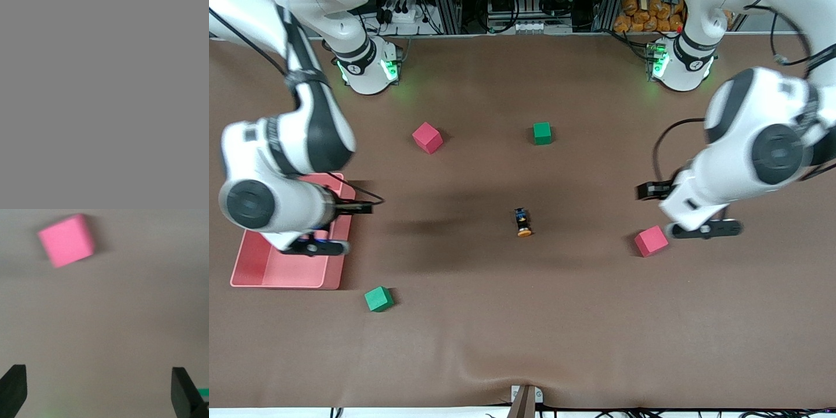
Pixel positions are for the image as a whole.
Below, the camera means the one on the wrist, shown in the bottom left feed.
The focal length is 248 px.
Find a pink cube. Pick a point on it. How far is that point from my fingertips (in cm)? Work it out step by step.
Where the fingertips would meet: at (99, 380), depth: about 16.4 cm
Pink cube: at (67, 240), depth: about 36.1 cm
Forward = object depth - fingertip depth = 36.1 - 16.4 = 19.7 cm
Right of the fingertips: about -5.9 cm
Down from the fingertips: about -13.0 cm
Total distance = sqrt(forward^2 + right^2 + down^2) = sqrt(19.7^2 + (-5.9)^2 + (-13.0)^2) = 24.3 cm
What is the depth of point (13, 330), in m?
0.491
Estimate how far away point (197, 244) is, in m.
0.425
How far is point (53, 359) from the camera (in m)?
0.518
